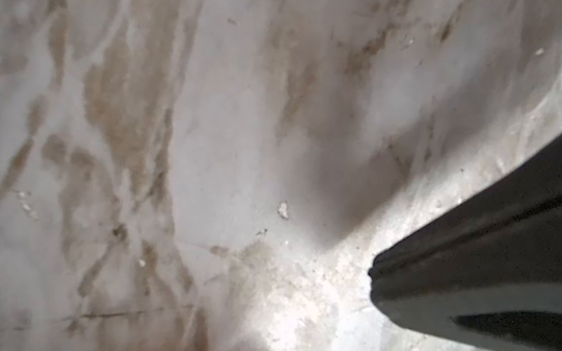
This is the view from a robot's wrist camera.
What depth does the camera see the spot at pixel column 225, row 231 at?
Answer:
The range from the camera to the spot at pixel column 225, row 231 is 114 mm.
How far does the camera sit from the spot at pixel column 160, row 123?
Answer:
The estimated depth of the spot at pixel column 160, row 123 from the camera is 106 mm.
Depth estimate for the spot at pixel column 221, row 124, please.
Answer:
Along the camera's viewing axis, the spot at pixel column 221, row 124 is 110 mm out.
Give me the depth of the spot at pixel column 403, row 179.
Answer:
Along the camera's viewing axis, the spot at pixel column 403, row 179 is 126 mm out.
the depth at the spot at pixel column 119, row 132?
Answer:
From the viewpoint of this photo, the spot at pixel column 119, row 132 is 104 mm away.
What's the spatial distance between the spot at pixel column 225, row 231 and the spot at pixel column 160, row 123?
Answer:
The spot at pixel column 160, row 123 lies at a distance from the spot at pixel column 225, row 231 of about 28 mm.
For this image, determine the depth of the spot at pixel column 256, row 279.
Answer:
From the viewpoint of this photo, the spot at pixel column 256, row 279 is 118 mm away.
